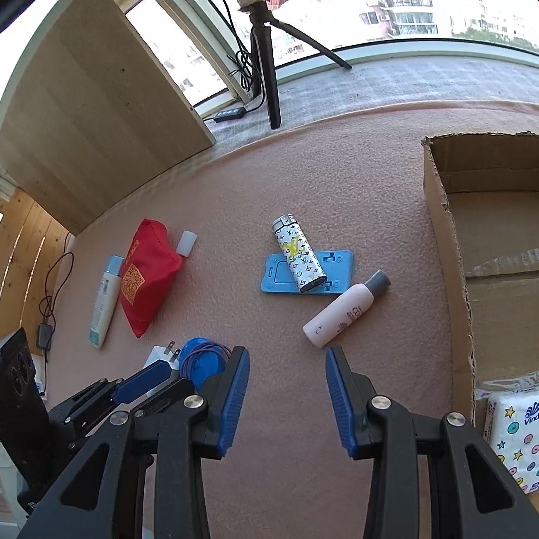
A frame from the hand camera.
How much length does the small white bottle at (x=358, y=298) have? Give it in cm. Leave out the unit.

7.2

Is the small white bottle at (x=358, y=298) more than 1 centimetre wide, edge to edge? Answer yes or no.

Yes.

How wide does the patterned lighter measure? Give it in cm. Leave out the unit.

2.2

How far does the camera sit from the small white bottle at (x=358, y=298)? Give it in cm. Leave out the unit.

17.4

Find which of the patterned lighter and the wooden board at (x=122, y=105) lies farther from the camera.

wooden board

